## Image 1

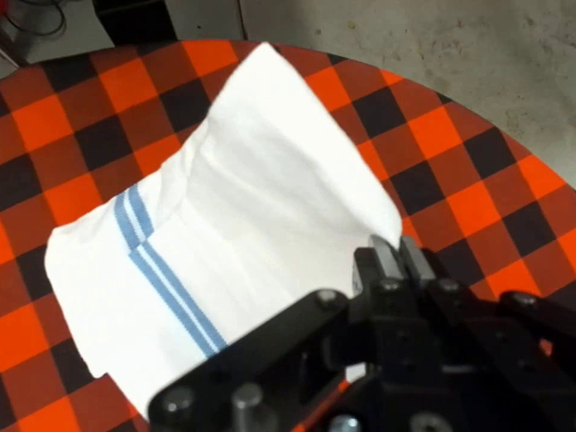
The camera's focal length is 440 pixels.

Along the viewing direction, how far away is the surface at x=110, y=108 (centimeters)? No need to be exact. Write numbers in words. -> forty centimetres
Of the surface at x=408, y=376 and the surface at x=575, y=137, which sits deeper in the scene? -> the surface at x=575, y=137
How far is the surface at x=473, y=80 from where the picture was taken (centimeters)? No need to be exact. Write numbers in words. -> one hundred twenty-three centimetres
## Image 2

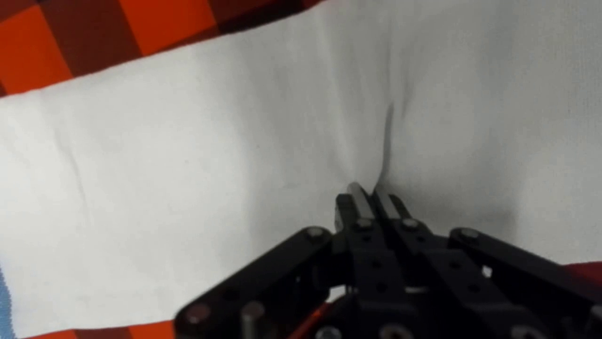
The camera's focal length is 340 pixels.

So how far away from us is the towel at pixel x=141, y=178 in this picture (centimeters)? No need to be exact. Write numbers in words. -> eighteen centimetres
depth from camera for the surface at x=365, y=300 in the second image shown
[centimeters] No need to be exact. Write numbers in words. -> eight centimetres
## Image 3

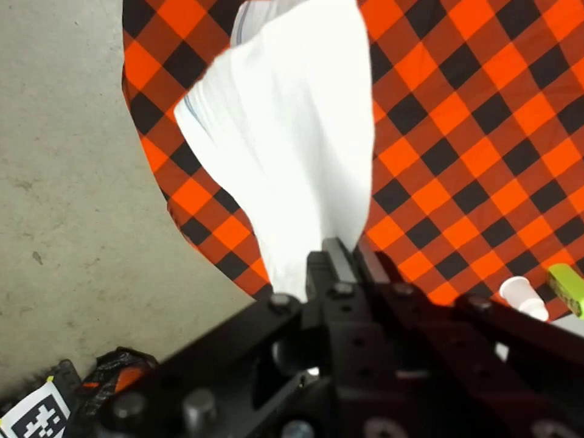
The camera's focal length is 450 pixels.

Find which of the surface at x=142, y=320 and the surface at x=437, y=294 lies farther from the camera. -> the surface at x=142, y=320
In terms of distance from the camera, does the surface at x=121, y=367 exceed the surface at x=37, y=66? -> yes
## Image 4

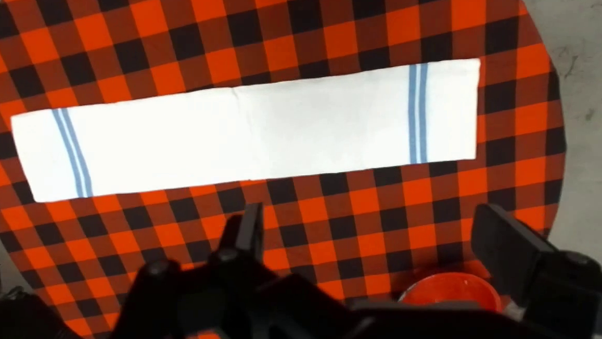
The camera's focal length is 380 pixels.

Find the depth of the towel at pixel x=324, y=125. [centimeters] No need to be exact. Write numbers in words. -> fifty-four centimetres
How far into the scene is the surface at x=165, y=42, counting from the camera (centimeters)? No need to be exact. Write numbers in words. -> fifty-one centimetres
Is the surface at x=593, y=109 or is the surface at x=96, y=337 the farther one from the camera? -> the surface at x=593, y=109
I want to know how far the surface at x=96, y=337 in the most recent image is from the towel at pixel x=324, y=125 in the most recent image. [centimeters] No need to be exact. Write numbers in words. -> sixty-one centimetres
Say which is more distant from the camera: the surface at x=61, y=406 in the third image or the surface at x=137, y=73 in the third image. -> the surface at x=61, y=406 in the third image
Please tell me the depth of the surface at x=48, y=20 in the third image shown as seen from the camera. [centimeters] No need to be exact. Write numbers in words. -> one hundred eleven centimetres
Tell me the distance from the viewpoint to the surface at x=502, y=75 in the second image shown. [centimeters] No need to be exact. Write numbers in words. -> fifteen centimetres
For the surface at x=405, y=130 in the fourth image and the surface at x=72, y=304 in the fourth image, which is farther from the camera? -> the surface at x=72, y=304 in the fourth image
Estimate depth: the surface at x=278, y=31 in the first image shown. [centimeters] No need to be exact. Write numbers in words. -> one hundred twenty-six centimetres
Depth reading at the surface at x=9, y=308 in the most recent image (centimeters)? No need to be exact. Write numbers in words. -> one hundred forty-four centimetres
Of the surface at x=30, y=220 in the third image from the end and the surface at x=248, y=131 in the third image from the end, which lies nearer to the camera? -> the surface at x=248, y=131 in the third image from the end
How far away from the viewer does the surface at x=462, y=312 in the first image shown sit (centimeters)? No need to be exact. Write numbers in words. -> eleven centimetres
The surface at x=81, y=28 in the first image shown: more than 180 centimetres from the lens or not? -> no
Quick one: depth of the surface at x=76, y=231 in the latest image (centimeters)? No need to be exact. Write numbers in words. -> sixty-three centimetres
